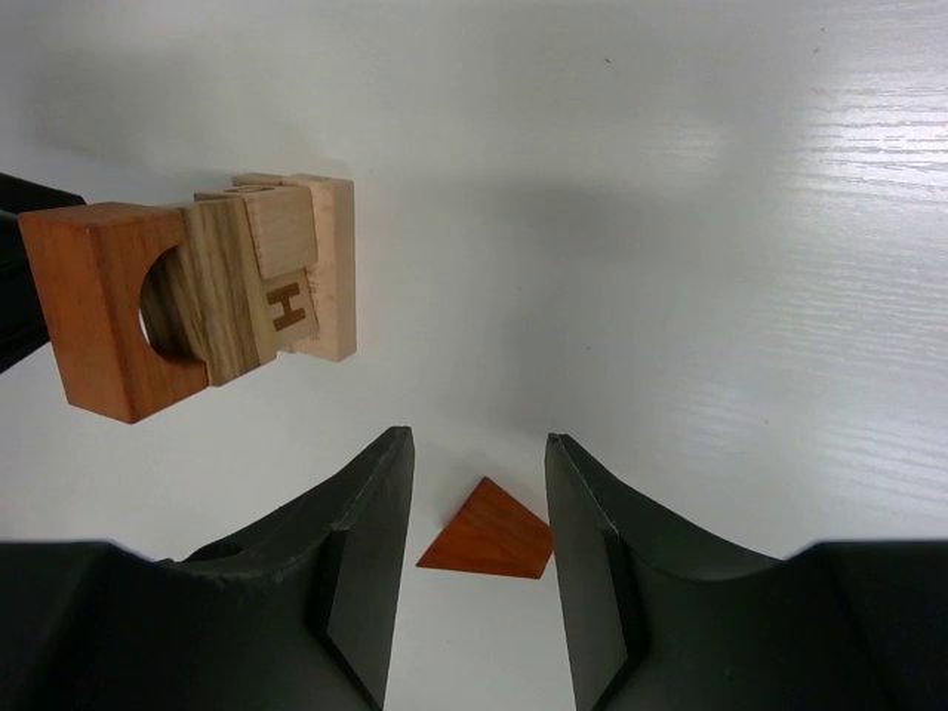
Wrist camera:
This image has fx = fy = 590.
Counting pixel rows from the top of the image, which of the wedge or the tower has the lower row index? The tower
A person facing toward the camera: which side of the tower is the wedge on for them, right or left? Left
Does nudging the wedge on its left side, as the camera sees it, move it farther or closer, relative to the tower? Farther
